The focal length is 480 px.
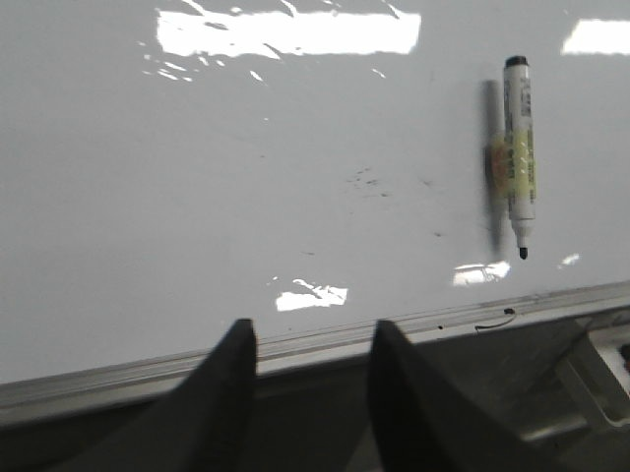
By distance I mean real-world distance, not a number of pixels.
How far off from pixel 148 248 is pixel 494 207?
0.221 metres

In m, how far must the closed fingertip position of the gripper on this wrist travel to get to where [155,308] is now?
0.163

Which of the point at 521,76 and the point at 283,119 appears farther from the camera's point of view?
the point at 521,76

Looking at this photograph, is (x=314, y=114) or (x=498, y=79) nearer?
(x=314, y=114)

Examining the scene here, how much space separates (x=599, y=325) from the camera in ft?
1.725

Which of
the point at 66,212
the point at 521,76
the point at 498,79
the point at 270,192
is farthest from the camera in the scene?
the point at 498,79

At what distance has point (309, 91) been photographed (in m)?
0.288

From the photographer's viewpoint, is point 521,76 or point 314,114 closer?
point 314,114

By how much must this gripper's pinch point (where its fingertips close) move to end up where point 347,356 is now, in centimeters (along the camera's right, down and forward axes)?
(1.9, 4.9, 16.7)

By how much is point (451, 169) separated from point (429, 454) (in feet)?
0.831

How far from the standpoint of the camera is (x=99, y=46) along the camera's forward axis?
9.96 inches

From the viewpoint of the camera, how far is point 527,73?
0.312 meters

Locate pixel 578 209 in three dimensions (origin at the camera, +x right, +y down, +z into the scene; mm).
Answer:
(188, -5, 350)

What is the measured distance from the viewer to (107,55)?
25.4 centimetres

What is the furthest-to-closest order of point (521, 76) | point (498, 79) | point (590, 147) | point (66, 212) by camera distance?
point (590, 147) > point (498, 79) > point (521, 76) > point (66, 212)

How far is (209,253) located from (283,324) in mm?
58

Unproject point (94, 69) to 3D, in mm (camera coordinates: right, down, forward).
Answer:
(-113, -76, 252)

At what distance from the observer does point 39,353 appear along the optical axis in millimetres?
238

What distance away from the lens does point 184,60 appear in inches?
10.48

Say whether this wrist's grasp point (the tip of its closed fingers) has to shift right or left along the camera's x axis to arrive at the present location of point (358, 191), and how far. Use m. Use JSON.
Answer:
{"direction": "right", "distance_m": 0.027}

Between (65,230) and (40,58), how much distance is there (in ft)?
0.284

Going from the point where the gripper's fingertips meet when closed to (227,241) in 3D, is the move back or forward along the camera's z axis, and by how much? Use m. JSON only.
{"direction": "forward", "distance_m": 0.153}

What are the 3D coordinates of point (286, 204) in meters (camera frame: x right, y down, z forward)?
(-0.017, -0.007, 0.281)

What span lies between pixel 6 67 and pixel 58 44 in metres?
0.027

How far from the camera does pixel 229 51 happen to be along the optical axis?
274 millimetres

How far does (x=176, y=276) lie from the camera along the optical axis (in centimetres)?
26.0

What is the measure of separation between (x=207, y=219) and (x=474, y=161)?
17.9 centimetres
